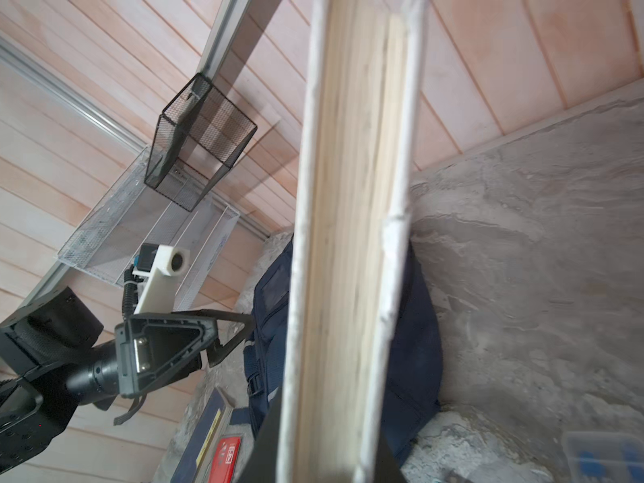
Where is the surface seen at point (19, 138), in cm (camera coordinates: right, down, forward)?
(-75.8, -24.2, 65.4)

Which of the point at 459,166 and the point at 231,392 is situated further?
the point at 231,392

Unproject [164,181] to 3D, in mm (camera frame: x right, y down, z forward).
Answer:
(-426, -151, 716)

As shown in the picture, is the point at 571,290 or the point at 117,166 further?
the point at 117,166

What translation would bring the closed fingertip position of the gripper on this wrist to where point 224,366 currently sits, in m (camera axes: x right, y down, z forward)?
(-0.245, 0.248, 0.591)

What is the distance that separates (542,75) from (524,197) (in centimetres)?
15.5

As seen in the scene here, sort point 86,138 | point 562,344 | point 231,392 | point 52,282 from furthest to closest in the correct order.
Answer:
point 86,138
point 52,282
point 231,392
point 562,344

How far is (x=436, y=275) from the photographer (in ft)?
1.157

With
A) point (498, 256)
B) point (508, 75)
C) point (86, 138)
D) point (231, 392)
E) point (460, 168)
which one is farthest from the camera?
point (86, 138)

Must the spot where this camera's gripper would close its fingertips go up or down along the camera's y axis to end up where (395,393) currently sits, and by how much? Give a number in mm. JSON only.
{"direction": "down", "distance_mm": 91}

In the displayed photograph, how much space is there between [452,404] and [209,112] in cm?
64.6

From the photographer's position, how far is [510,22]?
0.314 m

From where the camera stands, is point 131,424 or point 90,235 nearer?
point 90,235

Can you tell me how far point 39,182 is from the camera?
0.667m

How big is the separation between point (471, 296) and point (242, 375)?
0.498 meters

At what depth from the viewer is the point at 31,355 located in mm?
261

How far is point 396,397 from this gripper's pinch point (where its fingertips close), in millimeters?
212

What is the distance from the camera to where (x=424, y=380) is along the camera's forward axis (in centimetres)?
27.5

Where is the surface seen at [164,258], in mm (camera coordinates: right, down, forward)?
(-173, 17, 293)

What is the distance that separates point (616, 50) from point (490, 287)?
0.282 m

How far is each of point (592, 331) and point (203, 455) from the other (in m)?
0.637

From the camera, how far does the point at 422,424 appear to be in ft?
0.878

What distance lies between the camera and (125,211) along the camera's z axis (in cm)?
69.2

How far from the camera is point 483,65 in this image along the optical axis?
0.356 metres

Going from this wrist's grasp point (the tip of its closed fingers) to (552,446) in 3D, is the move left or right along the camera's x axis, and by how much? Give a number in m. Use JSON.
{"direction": "right", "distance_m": 0.172}

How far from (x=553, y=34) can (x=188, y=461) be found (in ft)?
2.889

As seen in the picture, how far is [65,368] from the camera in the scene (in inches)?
10.91
